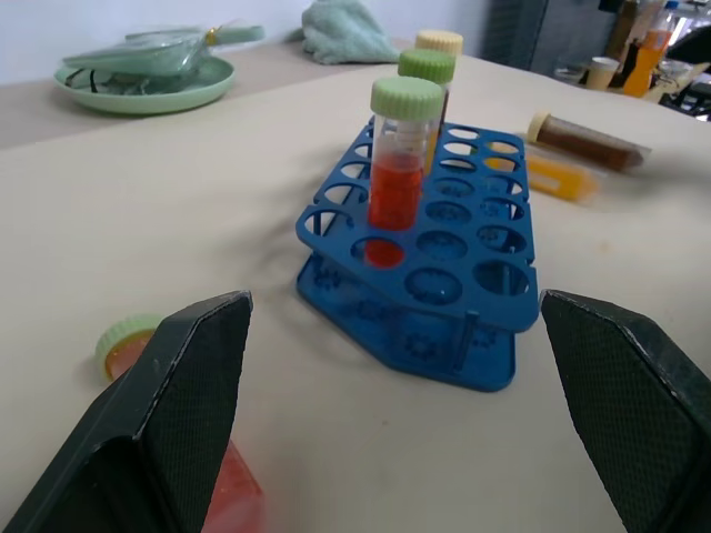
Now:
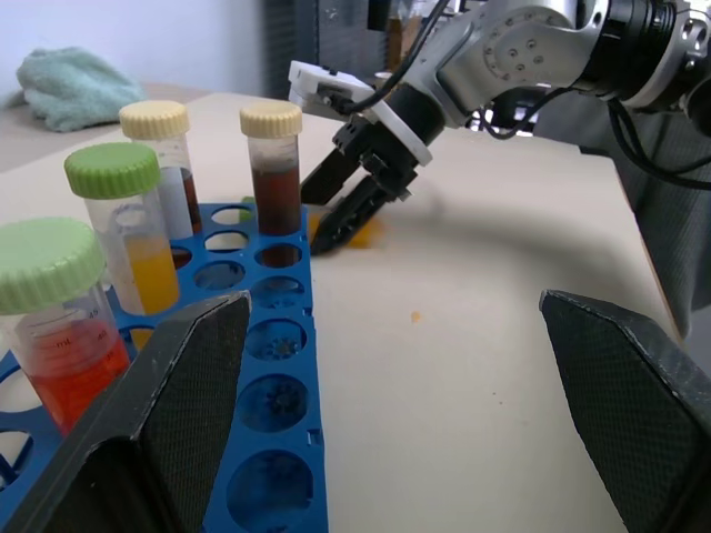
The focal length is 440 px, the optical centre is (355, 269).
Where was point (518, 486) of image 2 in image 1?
hidden
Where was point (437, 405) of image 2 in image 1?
hidden
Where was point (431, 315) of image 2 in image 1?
[619, 250]
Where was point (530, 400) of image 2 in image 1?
[696, 325]
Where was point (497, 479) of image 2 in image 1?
hidden
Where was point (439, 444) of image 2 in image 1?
hidden
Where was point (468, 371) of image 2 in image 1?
[644, 292]
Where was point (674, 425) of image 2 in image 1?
on the gripper
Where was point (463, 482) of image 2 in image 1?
hidden
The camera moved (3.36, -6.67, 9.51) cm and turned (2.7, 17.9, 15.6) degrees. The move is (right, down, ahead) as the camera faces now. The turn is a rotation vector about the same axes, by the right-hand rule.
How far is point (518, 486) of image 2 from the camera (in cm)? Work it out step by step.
Same point in image 1: hidden, so can't triangulate
Depth by eye ~ 19.0 cm
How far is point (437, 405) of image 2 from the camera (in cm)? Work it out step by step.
Same point in image 1: hidden, so can't triangulate
Depth by eye ~ 22.5 cm
